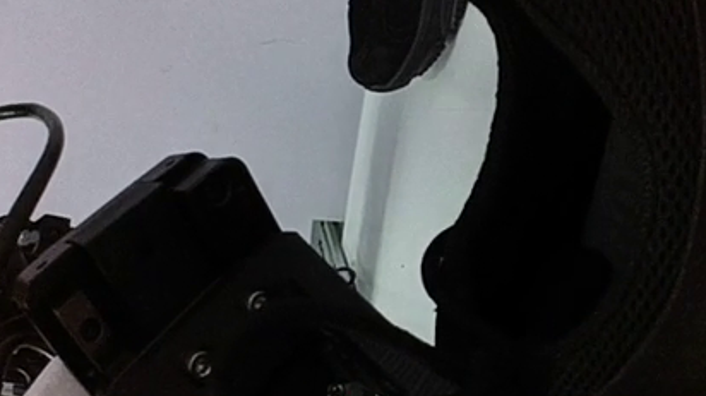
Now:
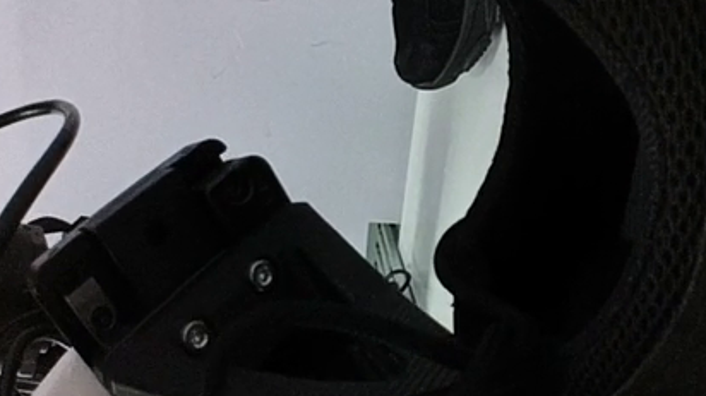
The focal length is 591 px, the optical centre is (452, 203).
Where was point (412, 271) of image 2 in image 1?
[356, 269]
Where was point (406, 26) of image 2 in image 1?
[362, 29]
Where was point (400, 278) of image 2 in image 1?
[345, 275]
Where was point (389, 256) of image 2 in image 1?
[333, 253]
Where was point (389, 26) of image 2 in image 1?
[344, 28]
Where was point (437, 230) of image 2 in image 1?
[384, 232]
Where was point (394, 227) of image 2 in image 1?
[338, 225]
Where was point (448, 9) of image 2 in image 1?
[405, 14]
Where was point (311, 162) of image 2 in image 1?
[256, 159]
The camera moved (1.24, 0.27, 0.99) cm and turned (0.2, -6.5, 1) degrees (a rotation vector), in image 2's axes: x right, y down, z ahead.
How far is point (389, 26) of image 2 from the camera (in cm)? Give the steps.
In image 1: (344, 28)
Lens distortion: too large to triangulate
Depth ~ 62.7 cm
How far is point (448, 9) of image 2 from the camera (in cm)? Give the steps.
In image 1: (405, 14)
Lens distortion: too large to triangulate
Depth ~ 37.4 cm
